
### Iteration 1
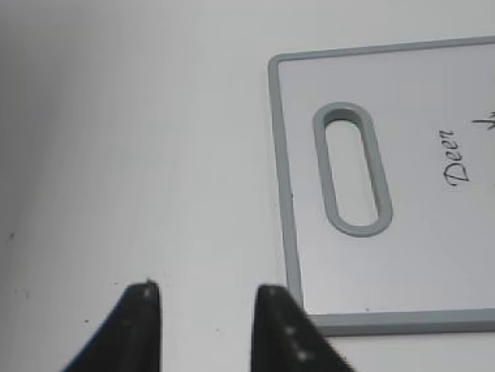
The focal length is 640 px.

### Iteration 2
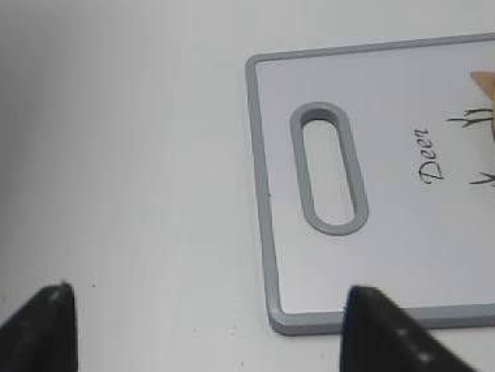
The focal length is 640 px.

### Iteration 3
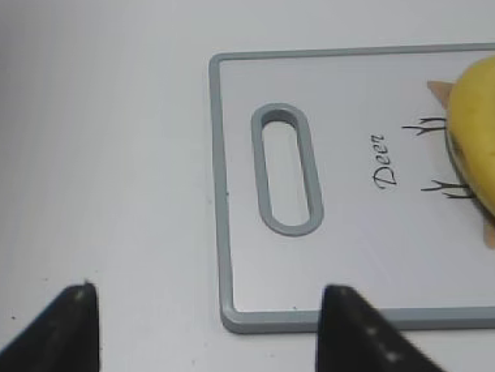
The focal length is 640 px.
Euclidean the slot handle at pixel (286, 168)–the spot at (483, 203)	12.0 cm
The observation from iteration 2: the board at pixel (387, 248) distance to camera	38.4 cm
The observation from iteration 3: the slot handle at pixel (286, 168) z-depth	42.7 cm
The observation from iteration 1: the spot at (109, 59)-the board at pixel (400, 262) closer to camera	The board at pixel (400, 262)
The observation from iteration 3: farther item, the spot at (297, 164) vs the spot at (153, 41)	The spot at (153, 41)
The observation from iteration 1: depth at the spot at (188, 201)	41.8 cm
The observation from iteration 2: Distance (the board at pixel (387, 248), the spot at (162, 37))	25.5 cm
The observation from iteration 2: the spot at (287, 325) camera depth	35.5 cm
